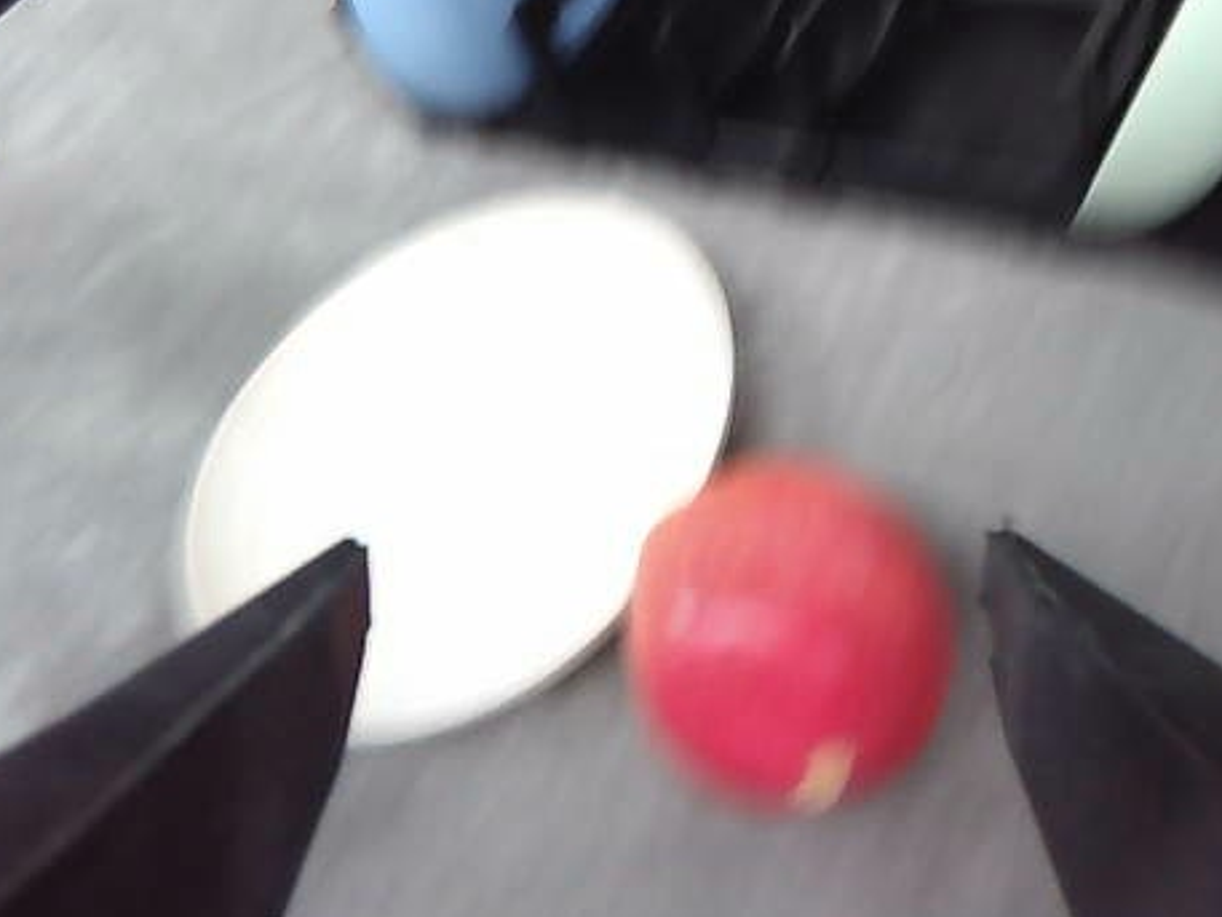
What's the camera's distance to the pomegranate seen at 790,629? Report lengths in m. 0.261 m
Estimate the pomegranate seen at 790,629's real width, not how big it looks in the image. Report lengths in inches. 3.0 in
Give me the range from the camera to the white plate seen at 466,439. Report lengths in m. 0.426 m
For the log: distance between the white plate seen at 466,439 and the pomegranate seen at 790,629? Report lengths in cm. 19.2 cm
